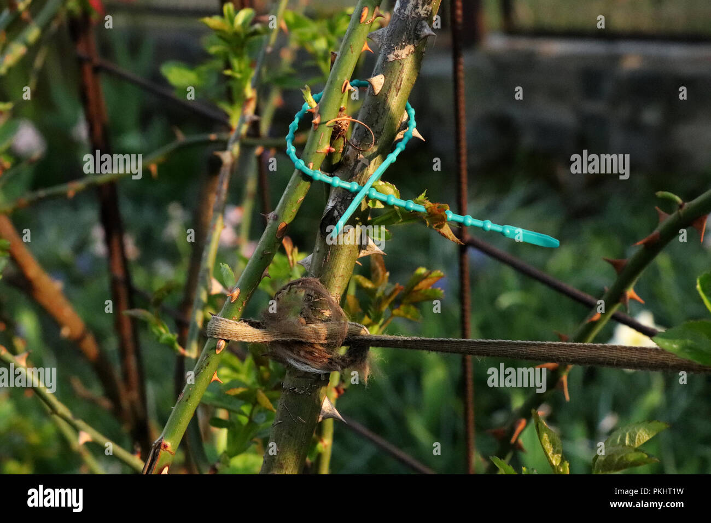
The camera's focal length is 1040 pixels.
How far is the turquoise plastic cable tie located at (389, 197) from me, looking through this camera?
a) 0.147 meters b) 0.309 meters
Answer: b)
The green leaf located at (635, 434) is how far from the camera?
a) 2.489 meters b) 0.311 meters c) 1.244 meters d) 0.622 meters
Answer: b)
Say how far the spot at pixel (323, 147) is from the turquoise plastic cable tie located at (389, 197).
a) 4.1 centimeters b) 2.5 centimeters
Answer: b)
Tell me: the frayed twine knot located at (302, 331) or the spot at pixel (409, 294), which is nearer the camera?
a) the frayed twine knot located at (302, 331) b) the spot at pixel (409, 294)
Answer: a)
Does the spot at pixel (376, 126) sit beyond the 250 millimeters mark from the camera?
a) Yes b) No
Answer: a)
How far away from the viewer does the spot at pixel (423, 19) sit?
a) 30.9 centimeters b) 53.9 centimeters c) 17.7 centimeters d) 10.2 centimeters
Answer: a)
